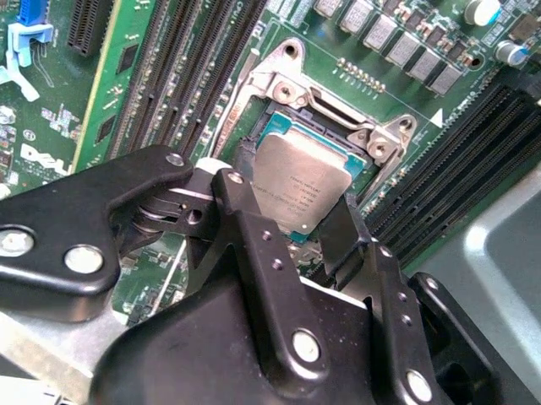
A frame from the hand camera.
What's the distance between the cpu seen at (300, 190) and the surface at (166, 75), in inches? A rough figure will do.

3 in

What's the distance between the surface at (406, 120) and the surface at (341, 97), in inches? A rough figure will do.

1 in

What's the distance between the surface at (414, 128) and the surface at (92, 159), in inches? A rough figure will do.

5 in

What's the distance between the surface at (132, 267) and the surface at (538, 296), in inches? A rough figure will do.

8 in

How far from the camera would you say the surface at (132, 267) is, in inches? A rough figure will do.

8 in

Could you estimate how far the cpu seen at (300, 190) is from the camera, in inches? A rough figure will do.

6 in

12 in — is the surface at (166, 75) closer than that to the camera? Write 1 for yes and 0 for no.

1

